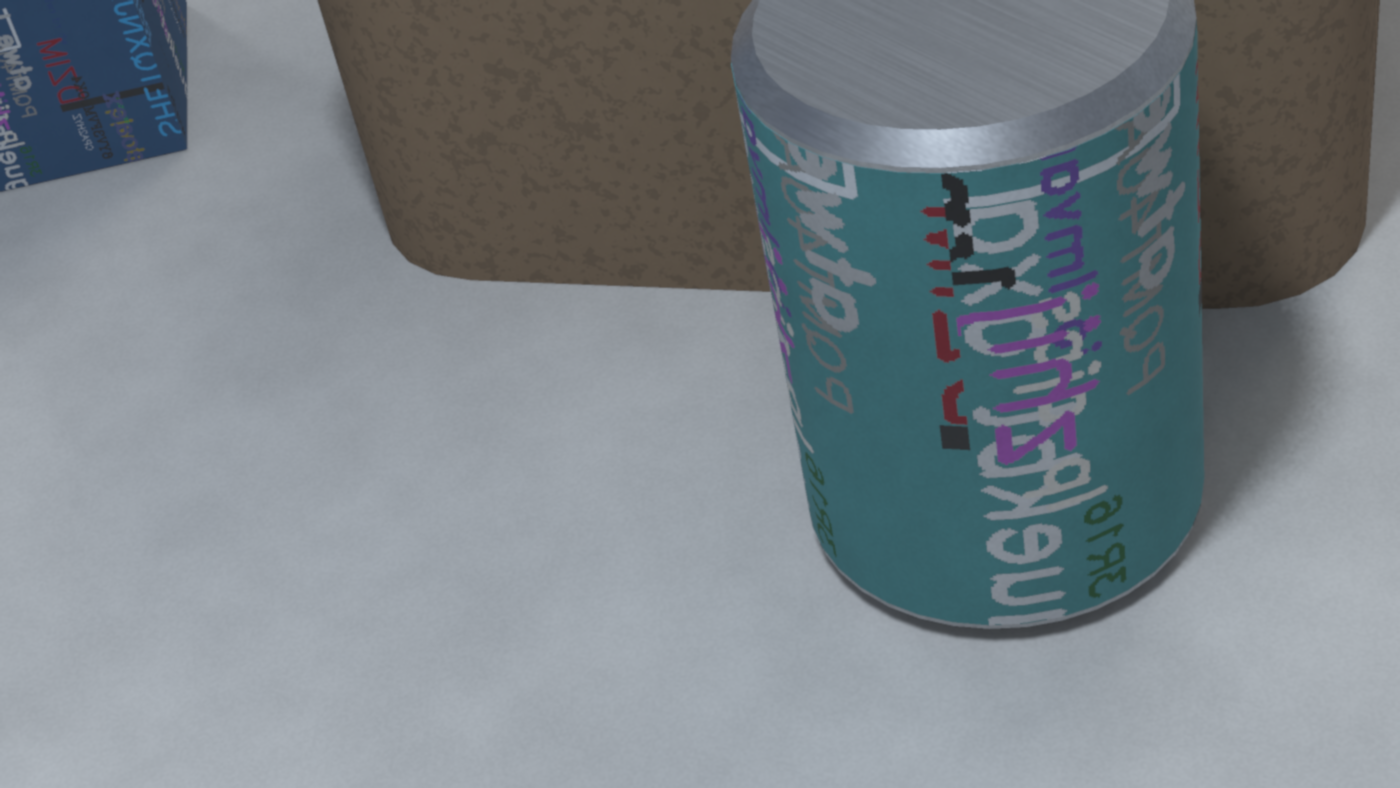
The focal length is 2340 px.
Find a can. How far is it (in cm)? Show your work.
Location: (984, 290)
Edges: (775, 316), (1201, 309)
Span in pixels = sqrt((1201 - 775)^2 + (316 - 309)^2) = 426 px
Real span ≈ 7.2 cm
Distance = focal length * real span / span in pixels = 2340 * 7.2 / 426 = 39.5 cm
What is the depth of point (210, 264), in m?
0.539
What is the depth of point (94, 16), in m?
0.547
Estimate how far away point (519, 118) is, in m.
0.484
